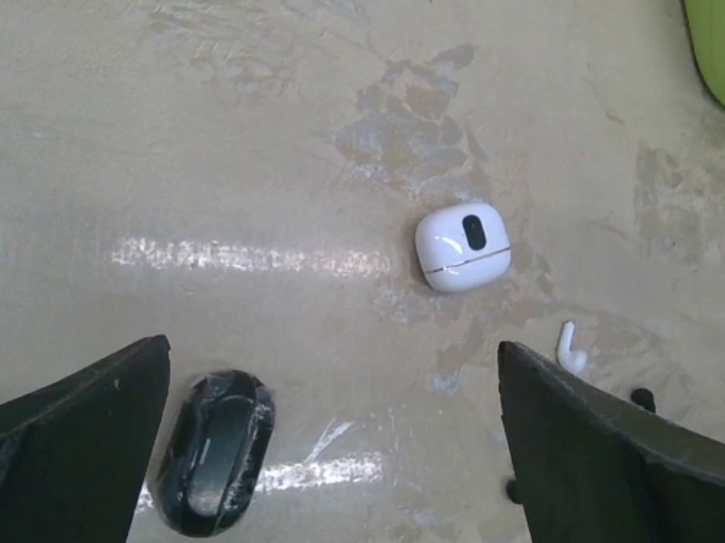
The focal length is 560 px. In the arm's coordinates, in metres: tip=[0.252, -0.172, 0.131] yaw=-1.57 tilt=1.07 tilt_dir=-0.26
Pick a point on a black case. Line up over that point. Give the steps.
Black case: at (214, 452)
Going straight down, the gripper lands at: (228, 353)
Gap right in the picture ≈ -0.010 m
Gap up in the picture ≈ -0.040 m
Picture right, in the arm's axes = (cos(yaw), sin(yaw)) = (cos(-1.57), sin(-1.57)) = (0.001, -1.000)
Picture up, in the arm's axes = (-sin(yaw), cos(yaw)) = (1.000, 0.001)
Move = gap right × picture right + gap up × picture up = -0.010 × (0.001, -1.000) + (-0.040) × (1.000, 0.001) = (-0.040, 0.010) m
Target = tip + move = (0.252, -0.172) + (-0.040, 0.010) = (0.212, -0.162) m
Distance to move = √((-0.040)² + 0.010²) = 0.041 m
Lined up before the move (within 0.02 m)? 0.041 ≥ 0.02, so no
